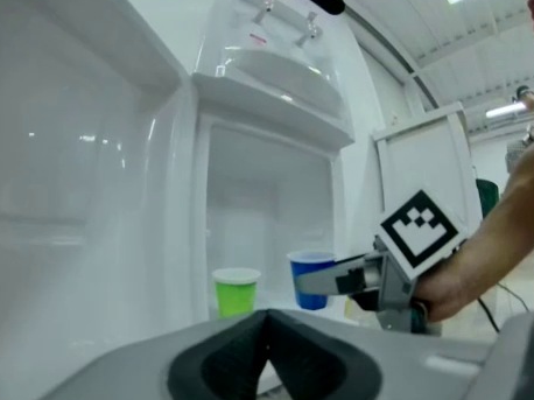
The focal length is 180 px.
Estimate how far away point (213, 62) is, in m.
0.162
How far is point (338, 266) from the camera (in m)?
0.183
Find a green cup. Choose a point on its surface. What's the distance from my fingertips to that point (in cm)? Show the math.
Where the fingertips would meet: pixel (270, 304), depth ≈ 11.0 cm
Green cup: pixel (236, 290), depth ≈ 23.5 cm
Forward = object depth - fingertip depth = 23.5 - 11.0 = 12.5 cm
Right of the fingertips ≈ -3.9 cm
Down from the fingertips ≈ 4.1 cm
Distance = sqrt(forward^2 + right^2 + down^2) = sqrt(12.5^2 + (-3.9)^2 + 4.1^2) = 13.7 cm
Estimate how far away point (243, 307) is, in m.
0.240
